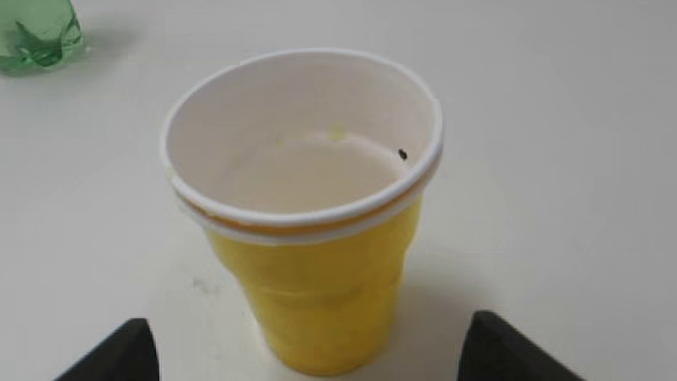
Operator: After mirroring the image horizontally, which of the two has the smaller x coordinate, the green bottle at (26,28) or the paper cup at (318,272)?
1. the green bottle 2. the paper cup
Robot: 2.
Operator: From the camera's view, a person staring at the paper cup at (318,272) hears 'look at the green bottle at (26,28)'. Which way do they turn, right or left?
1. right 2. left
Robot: 2.
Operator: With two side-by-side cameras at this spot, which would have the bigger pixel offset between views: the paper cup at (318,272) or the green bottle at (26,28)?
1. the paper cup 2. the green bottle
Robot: 1.
